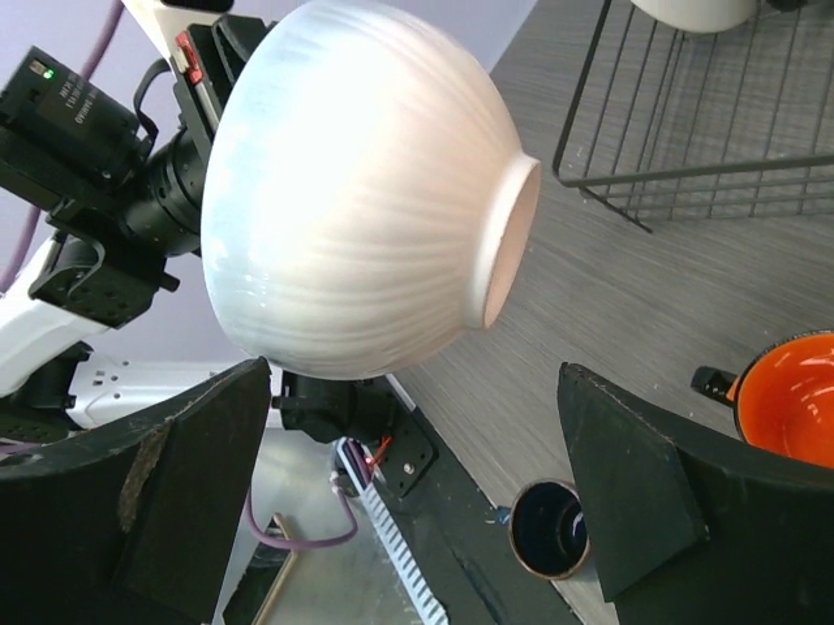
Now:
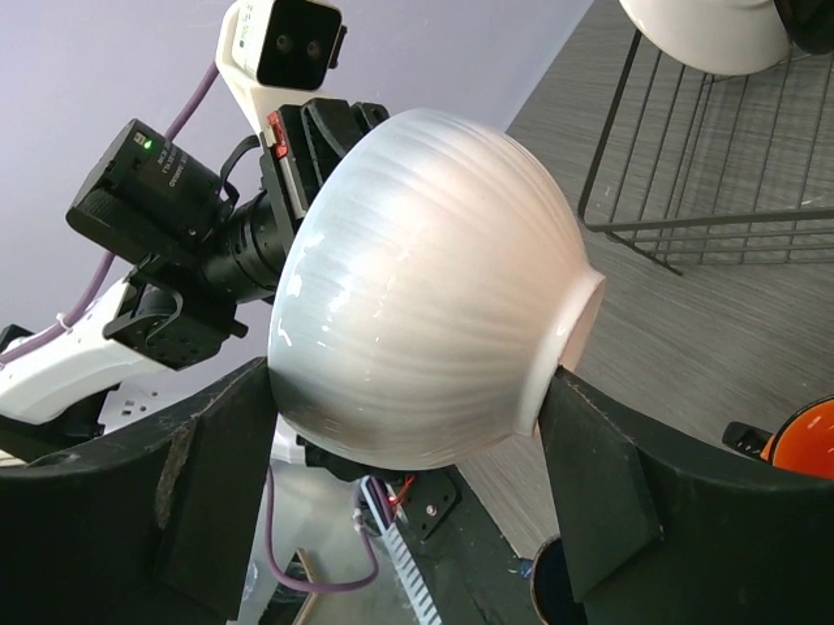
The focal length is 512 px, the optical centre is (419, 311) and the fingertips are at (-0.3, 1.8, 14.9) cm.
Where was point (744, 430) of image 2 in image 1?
[711, 373]
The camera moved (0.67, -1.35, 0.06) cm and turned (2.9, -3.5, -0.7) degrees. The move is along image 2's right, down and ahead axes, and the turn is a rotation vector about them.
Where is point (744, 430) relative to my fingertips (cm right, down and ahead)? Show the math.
Same point in image 1: (711, 373)
Lens distortion: small
Corrected for the turn = (711, 373) rotated by (-2.9, 3.5, 0.7) degrees = (756, 406)
Disparity in y = 406 - 430 = -24 px
Pixels from centre = 406 - 311 = 95 px
Depth = (focal length * move down - pixels from centre * move ahead) / disparity = (512 * (-1.35) - 95 * 0.06) / (-24) = (-691.2 - 5.7) / (-24) = -696.9 / (-24) = 29.0 cm
Right of the camera: about 18.7 cm
Down from the camera: about 6.8 cm
From the fingertips = (right, down, depth) - fingertips = (18.7, 6.8, 29.0) - (-0.3, 1.8, 14.9) = (19.0, 5.0, 14.1) cm
Would closing now pinch that exact spot? no
